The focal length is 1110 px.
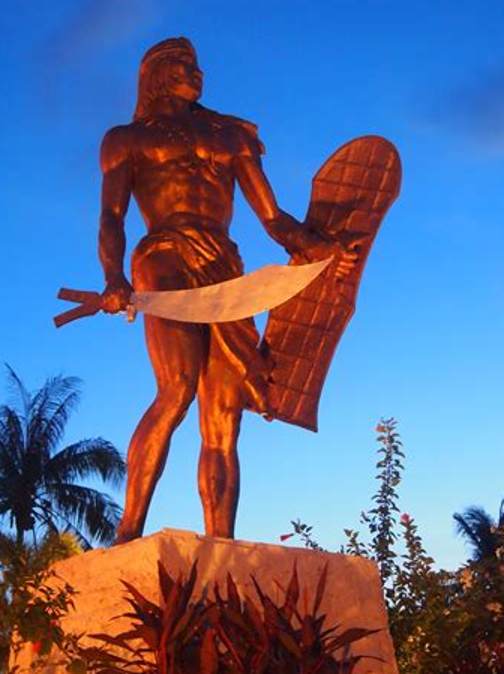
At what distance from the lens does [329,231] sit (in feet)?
17.8

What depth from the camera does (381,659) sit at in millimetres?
4564

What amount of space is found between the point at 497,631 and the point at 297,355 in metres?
2.05

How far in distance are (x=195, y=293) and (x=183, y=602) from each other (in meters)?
1.71

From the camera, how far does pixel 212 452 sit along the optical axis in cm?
501

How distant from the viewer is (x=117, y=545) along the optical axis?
452 cm

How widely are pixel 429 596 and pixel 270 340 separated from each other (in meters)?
1.80

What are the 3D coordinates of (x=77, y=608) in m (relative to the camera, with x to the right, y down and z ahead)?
(-0.70, 1.10, 4.41)

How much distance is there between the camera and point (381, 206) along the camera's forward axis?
215 inches

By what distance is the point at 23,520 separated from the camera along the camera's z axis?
2069 cm

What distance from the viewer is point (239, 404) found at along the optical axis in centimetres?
511

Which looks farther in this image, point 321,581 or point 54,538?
point 54,538

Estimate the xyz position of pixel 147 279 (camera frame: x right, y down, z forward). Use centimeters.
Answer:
(-48, -26, 512)

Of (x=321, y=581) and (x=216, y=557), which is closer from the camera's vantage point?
(x=321, y=581)

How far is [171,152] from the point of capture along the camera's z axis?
5.24 metres

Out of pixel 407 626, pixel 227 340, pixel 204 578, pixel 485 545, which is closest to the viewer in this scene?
pixel 204 578

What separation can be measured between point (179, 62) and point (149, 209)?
2.57ft

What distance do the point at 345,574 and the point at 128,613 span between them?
1153 millimetres

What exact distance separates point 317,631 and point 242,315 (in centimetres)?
178

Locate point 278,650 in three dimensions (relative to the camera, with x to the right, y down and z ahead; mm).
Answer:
(87, 1036, 3625)

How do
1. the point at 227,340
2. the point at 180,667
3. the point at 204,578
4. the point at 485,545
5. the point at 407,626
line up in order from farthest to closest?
the point at 485,545, the point at 407,626, the point at 227,340, the point at 204,578, the point at 180,667

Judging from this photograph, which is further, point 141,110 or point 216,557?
point 141,110

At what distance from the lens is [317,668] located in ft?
11.2
